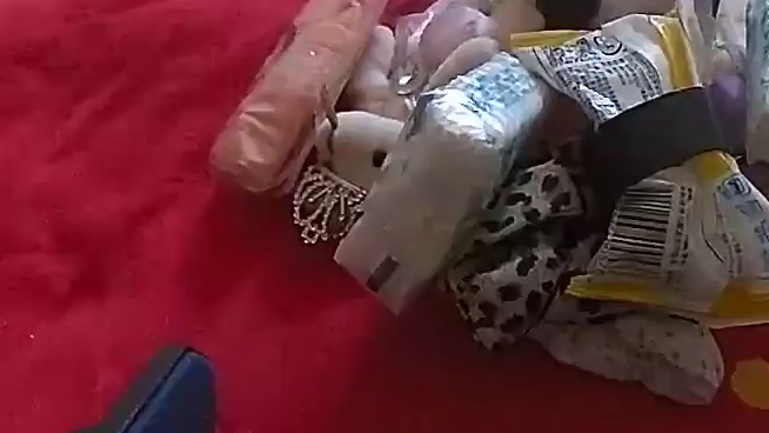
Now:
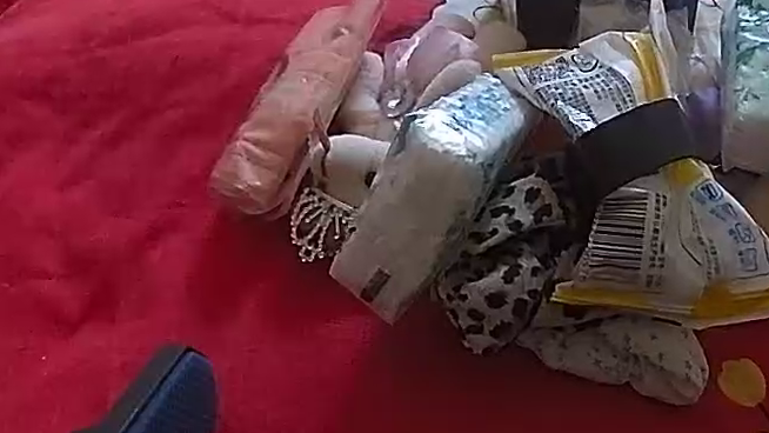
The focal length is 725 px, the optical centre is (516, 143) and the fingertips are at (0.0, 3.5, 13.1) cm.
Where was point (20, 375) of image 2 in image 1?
[7, 356]
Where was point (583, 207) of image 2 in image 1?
[601, 197]
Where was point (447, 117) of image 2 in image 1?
[465, 98]
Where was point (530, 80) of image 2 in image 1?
[551, 62]
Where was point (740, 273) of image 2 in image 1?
[763, 273]
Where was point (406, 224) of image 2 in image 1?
[418, 210]
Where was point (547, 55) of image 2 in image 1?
[568, 36]
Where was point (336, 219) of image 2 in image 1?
[342, 200]
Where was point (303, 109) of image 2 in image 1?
[309, 84]
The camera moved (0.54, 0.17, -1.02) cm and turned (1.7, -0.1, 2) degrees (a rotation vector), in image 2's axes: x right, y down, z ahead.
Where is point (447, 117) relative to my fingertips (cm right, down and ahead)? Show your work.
Same point in image 1: (465, 98)
Lens distortion: small
Without the rotation = (465, 98) rotated by (-1.7, 0.1, -2) degrees = (465, 121)
Parallax in x = 465 - 447 = 18 px
Pixels from centre = 465 - 516 = -51 px
Depth = (focal length · move right - pixels from centre · move ahead) / parallax = (725 · 0.54 - (-51) · (-1.02)) / 18 = (391.5 - 52.02) / 18 = 339.48 / 18 = 18.9 cm
Right of the camera = (x - centre x) · depth / focal length = (447 - 516) · 18.9 / 725 = -1.8 cm
Down from the camera = (y - centre y) · depth / focal length = (117 - 143) · 18.9 / 725 = -0.7 cm
Offset = (right, down, depth) - fingertips = (-1.8, -0.7, 18.9) - (0.0, 3.5, 13.1) = (-1.8, -4.2, 5.8) cm
Between the fingers? no
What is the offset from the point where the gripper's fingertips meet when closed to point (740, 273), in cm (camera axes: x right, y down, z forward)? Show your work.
Same point in image 1: (763, 273)
Lens distortion: too large to triangulate
Depth ≈ 19.2 cm
Right of the camera ≈ 6.2 cm
Down from the camera ≈ 3.6 cm
Offset = (right, down, depth) - fingertips = (6.2, 3.6, 19.2) - (0.0, 3.5, 13.1) = (6.2, 0.1, 6.1) cm
Between the fingers? no
